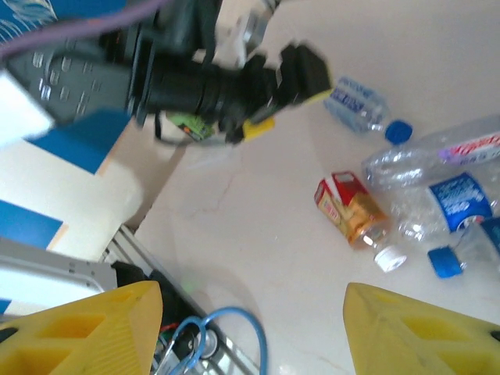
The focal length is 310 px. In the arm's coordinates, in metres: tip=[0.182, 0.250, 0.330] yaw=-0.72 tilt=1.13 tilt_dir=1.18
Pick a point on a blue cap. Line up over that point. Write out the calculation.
Blue cap: pixel (445, 262)
Spot straight below the gripper: (422, 357)
Error right in the picture: about 0.049 m
Error up in the picture: about 0.080 m
Picture right, in the arm's axes = (cos(yaw), sin(yaw)) = (cos(-0.72), sin(-0.72)) = (0.752, -0.659)
Picture up, in the arm's axes = (-sin(yaw), cos(yaw)) = (0.659, 0.752)
Move = error right * picture right + error up * picture up = 0.049 * (0.752, -0.659) + 0.080 * (0.659, 0.752) = (0.090, 0.028) m
Goal = tip + move = (0.182, 0.250) + (0.090, 0.028) = (0.272, 0.278) m
Distance to move = sqrt(0.090^2 + 0.028^2) = 0.094 m
Already lined up (within 0.02 m)? 0.094 >= 0.02, so no
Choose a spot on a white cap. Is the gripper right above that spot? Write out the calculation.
White cap: pixel (389, 258)
Spot straight below the gripper: (422, 357)
Error right in the picture: about -0.003 m
Error up in the picture: about 0.094 m
Picture right, in the arm's axes = (cos(yaw), sin(yaw)) = (cos(-0.72), sin(-0.72)) = (0.752, -0.659)
Picture up, in the arm's axes = (-sin(yaw), cos(yaw)) = (0.659, 0.752)
Move = error right * picture right + error up * picture up = -0.003 * (0.752, -0.659) + 0.094 * (0.659, 0.752) = (0.060, 0.073) m
Goal = tip + move = (0.182, 0.250) + (0.060, 0.073) = (0.242, 0.323) m
Distance to move = sqrt(0.060^2 + 0.073^2) = 0.094 m
Lined up (within 0.02 m)? 0.094 >= 0.02, so no
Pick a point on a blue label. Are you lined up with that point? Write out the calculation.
Blue label: pixel (464, 203)
Spot straight below the gripper: (422, 357)
Error right in the picture: about 0.082 m
Error up in the picture: about 0.130 m
Picture right, in the arm's axes = (cos(yaw), sin(yaw)) = (cos(-0.72), sin(-0.72)) = (0.752, -0.659)
Picture up, in the arm's axes = (-sin(yaw), cos(yaw)) = (0.659, 0.752)
Move = error right * picture right + error up * picture up = 0.082 * (0.752, -0.659) + 0.130 * (0.659, 0.752) = (0.147, 0.044) m
Goal = tip + move = (0.182, 0.250) + (0.147, 0.044) = (0.329, 0.294) m
Distance to move = sqrt(0.147^2 + 0.044^2) = 0.153 m
Lined up (within 0.02 m)? 0.153 >= 0.02, so no
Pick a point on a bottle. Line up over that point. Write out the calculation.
Bottle: pixel (353, 103)
Spot straight below the gripper: (422, 357)
Error right in the picture: about 0.002 m
Error up in the picture: about 0.319 m
Picture right, in the arm's axes = (cos(yaw), sin(yaw)) = (cos(-0.72), sin(-0.72)) = (0.752, -0.659)
Picture up, in the arm's axes = (-sin(yaw), cos(yaw)) = (0.659, 0.752)
Move = error right * picture right + error up * picture up = 0.002 * (0.752, -0.659) + 0.319 * (0.659, 0.752) = (0.212, 0.239) m
Goal = tip + move = (0.182, 0.250) + (0.212, 0.239) = (0.394, 0.489) m
Distance to move = sqrt(0.212^2 + 0.239^2) = 0.319 m
Already lined up (within 0.02 m)? 0.319 >= 0.02, so no
